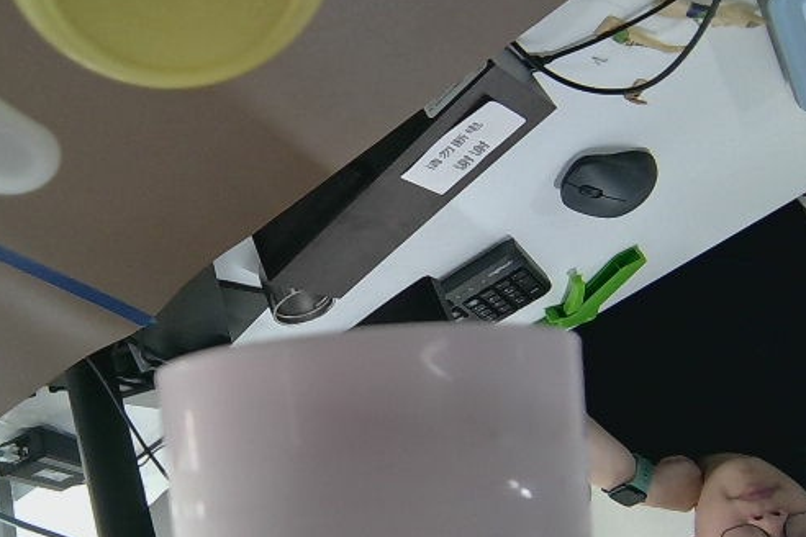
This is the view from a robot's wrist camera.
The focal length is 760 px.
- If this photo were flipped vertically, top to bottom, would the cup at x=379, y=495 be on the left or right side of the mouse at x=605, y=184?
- left
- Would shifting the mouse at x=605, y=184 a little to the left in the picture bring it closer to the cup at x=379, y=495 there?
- yes
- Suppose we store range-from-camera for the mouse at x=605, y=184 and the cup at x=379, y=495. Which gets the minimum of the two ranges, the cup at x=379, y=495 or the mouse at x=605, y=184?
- the cup
